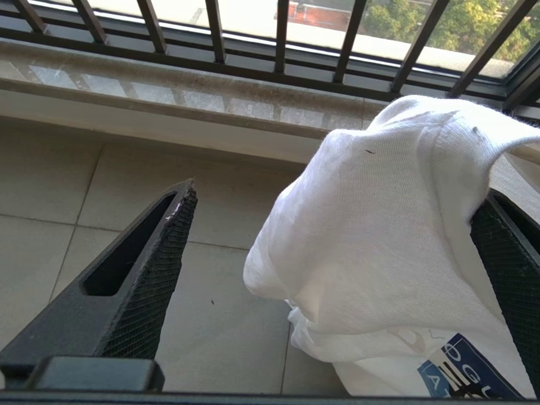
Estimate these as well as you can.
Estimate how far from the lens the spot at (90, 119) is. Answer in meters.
Looks like 1.049 m.
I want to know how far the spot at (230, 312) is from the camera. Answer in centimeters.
Roughly 99.4 cm.
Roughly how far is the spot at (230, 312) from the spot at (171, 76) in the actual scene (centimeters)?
About 62.3 cm, straight-line.
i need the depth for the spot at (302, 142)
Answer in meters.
That's 0.928 m.
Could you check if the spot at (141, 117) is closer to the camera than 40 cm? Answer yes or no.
No
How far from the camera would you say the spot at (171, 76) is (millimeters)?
Maybe 916 mm.
